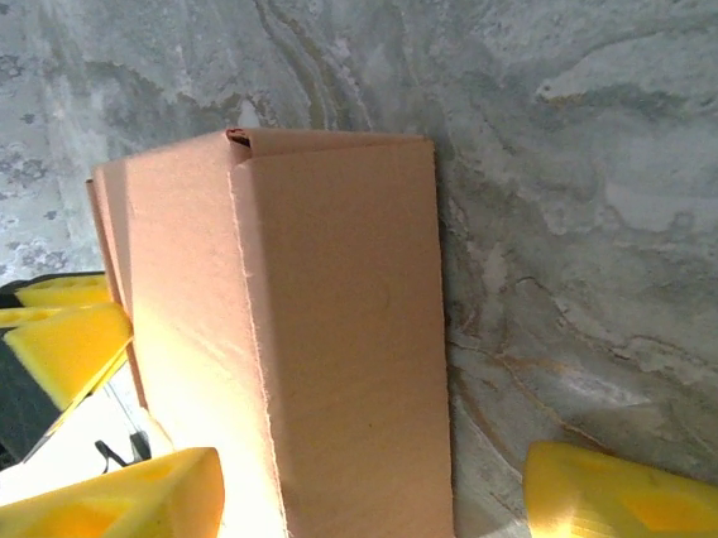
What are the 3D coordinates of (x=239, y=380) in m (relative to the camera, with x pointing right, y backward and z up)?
(-0.023, -0.097, -0.022)

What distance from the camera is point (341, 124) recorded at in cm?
12.5

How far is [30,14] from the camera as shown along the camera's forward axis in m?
0.47

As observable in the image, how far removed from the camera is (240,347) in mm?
92

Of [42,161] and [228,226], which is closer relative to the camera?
[228,226]

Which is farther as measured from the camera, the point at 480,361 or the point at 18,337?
the point at 18,337

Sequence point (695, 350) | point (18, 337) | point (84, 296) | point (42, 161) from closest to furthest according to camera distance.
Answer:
point (695, 350), point (18, 337), point (84, 296), point (42, 161)

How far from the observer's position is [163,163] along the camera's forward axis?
111mm

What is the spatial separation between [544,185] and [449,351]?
0.146ft

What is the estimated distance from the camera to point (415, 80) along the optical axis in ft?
0.34

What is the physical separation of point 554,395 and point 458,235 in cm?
3.6

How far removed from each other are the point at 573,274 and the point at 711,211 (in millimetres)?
23

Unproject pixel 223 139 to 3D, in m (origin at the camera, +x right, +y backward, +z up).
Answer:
(-0.022, -0.080, 0.021)

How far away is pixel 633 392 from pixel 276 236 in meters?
0.06

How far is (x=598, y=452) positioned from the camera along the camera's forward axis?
83mm

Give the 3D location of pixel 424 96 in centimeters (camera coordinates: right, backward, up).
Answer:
(1.3, -10.1, 3.5)

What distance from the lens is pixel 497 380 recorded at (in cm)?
10.1

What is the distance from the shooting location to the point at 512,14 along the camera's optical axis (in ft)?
0.27

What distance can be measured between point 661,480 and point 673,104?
0.05 m

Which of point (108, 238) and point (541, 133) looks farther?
point (108, 238)

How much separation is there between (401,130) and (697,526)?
87 mm

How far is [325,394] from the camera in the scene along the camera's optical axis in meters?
0.09

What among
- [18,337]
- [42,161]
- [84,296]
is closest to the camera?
[18,337]
